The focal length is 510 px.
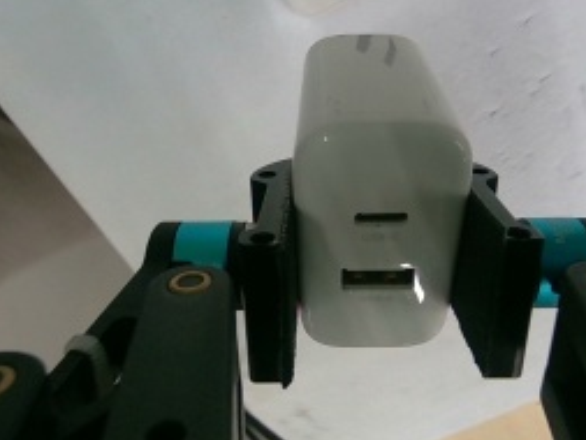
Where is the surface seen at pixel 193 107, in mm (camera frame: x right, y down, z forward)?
(-44, -51, 227)

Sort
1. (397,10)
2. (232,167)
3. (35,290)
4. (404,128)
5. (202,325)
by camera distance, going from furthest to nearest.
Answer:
(35,290)
(232,167)
(397,10)
(404,128)
(202,325)

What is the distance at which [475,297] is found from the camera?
0.091 meters

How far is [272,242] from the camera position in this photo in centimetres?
8.1

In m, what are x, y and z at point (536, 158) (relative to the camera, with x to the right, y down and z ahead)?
(0.121, -0.030, 0.242)

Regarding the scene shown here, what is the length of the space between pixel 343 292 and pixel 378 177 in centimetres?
2.5

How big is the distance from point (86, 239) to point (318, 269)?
382mm

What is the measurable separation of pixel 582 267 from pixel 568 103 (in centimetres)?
19.1

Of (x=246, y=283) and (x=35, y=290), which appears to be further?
(x=35, y=290)

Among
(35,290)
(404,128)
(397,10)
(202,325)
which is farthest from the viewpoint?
(35,290)

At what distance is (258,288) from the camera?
8.3 centimetres

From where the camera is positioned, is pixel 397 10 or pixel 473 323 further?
pixel 397 10

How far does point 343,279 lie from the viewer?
10.0 cm

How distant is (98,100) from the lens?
0.737ft

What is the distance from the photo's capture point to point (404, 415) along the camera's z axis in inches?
12.38

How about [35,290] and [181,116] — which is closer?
[181,116]

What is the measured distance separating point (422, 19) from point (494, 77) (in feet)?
0.144

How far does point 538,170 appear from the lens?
9.64 inches

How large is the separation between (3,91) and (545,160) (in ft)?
0.830

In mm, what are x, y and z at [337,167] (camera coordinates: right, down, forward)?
(8, -9, 89)

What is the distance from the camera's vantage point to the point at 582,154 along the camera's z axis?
0.242 meters

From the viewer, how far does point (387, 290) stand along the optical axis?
0.325ft

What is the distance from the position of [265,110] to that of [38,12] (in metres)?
0.100
